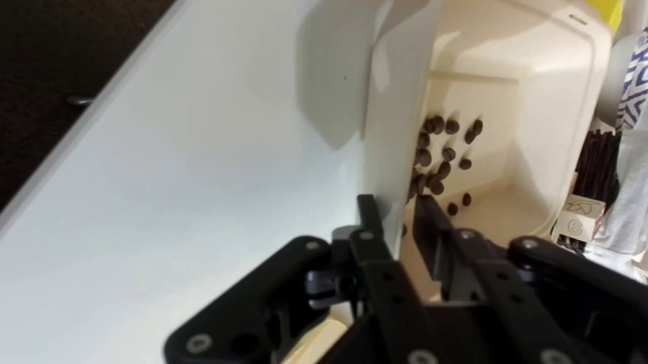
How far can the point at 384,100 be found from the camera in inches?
6.45

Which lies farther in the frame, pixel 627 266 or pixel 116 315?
pixel 627 266

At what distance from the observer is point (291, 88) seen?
15.4 cm

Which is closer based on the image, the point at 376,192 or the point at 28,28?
the point at 376,192

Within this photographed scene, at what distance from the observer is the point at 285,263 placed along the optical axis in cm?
11.1

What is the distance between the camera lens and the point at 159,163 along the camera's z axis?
126mm

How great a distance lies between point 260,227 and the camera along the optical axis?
161 millimetres

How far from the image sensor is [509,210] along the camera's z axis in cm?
28.8

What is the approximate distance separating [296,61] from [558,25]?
0.159 m

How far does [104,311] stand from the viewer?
12.6 cm

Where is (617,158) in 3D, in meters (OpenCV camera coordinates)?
(0.299, -0.026, 0.384)

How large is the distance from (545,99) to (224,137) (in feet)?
0.817

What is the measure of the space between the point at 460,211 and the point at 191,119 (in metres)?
0.205

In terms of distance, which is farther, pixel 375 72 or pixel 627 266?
pixel 627 266

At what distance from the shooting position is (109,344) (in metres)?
0.130

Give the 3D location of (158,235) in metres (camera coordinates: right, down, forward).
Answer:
(-0.060, 0.019, 0.132)

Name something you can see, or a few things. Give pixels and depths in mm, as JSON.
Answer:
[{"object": "beans", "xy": [444, 170], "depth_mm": 230}]
